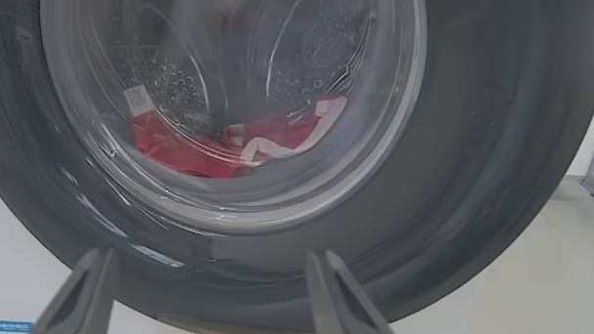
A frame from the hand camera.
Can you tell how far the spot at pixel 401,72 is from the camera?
Its depth is about 42.3 cm.

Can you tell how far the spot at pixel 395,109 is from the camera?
Its depth is about 43.2 cm.

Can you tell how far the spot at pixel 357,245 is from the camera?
Its depth is about 42.6 cm.

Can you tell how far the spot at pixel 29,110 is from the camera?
Its depth is about 38.6 cm.

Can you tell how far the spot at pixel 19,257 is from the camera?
Its depth is about 45.2 cm.

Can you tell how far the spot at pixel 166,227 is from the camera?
Its depth is about 42.2 cm.

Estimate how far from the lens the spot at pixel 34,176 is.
Depth: 39.0 cm.

